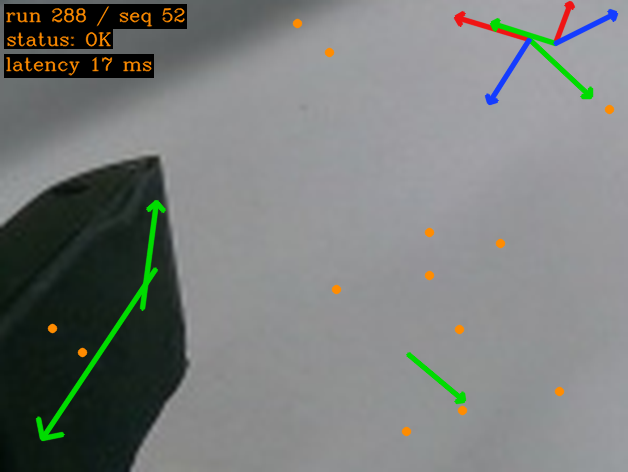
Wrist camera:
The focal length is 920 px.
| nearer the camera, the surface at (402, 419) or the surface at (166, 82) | surface at (402, 419) |
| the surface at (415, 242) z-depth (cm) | 19.3 |
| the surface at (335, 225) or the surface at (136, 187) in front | surface at (136, 187) |
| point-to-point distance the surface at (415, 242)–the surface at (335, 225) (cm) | 1.7 |
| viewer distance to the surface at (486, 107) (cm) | 20.7 |
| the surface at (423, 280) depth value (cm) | 18.9 |
